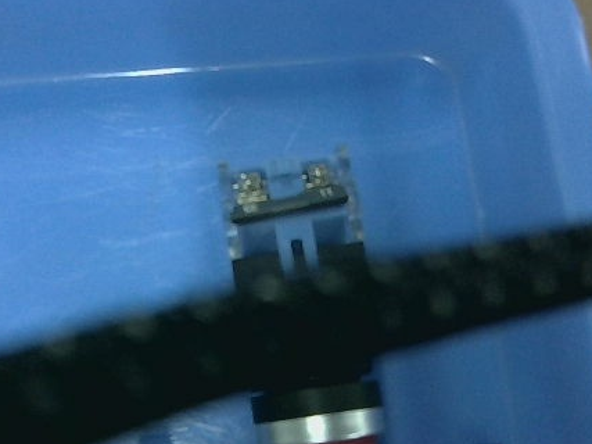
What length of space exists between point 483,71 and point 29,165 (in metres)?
0.13

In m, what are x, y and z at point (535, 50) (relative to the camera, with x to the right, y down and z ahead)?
(0.060, -0.043, 0.165)

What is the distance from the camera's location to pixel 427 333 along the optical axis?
0.546 ft

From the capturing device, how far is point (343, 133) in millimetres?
185

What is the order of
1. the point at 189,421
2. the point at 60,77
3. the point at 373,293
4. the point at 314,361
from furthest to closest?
the point at 60,77, the point at 189,421, the point at 314,361, the point at 373,293

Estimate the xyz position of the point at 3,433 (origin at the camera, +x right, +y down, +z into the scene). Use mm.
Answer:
(-46, 33, 98)

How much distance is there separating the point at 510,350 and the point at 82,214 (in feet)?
0.39

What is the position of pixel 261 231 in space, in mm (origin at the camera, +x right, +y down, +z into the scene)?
(-8, 2, 145)

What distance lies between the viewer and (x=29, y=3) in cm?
16.6

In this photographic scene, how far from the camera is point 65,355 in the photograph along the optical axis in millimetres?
105

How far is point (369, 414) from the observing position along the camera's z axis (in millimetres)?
139

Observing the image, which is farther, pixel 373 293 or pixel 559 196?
pixel 559 196

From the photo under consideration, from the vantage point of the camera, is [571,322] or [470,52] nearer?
[571,322]

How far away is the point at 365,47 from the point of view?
18.8 cm

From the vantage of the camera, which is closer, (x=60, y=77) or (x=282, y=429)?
(x=282, y=429)

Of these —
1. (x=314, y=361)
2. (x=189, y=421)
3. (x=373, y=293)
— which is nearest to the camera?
(x=373, y=293)

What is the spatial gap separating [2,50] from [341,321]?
0.412 ft

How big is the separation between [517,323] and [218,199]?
85 millimetres

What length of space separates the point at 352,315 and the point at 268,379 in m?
0.03

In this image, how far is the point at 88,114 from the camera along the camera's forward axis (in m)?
0.18

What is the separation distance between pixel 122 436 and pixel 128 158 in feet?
0.25

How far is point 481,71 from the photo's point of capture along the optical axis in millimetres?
181

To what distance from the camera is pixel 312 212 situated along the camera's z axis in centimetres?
14.6
